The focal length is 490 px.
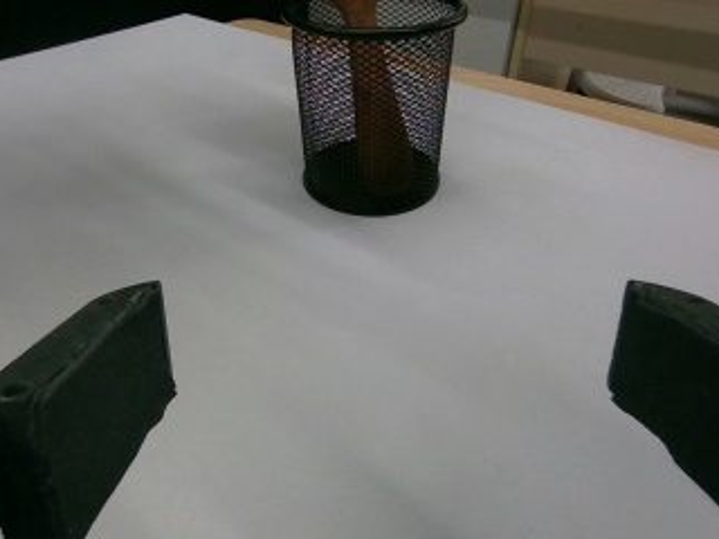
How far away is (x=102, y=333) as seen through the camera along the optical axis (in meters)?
0.07

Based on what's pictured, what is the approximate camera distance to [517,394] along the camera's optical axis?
0.610 feet

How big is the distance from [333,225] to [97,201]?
0.14 meters

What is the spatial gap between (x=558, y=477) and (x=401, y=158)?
164 mm

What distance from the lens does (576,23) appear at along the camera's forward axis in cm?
128.4

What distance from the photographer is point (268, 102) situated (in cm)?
39.5

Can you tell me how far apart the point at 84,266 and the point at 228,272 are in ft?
0.24

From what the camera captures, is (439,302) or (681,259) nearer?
(439,302)

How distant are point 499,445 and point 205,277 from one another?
0.491 feet

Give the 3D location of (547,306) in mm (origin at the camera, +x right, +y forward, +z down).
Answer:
(84, 221, 17)

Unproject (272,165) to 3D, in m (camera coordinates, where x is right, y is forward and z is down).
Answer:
(-0.056, 0.317, -0.068)

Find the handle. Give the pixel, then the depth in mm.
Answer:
(383,115), 237 mm

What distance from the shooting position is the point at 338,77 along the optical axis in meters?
0.23

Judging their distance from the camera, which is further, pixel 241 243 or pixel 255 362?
pixel 241 243

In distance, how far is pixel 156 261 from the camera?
0.796ft

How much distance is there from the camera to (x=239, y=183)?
300 millimetres

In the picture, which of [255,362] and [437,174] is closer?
[255,362]

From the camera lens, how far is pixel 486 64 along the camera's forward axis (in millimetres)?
1445
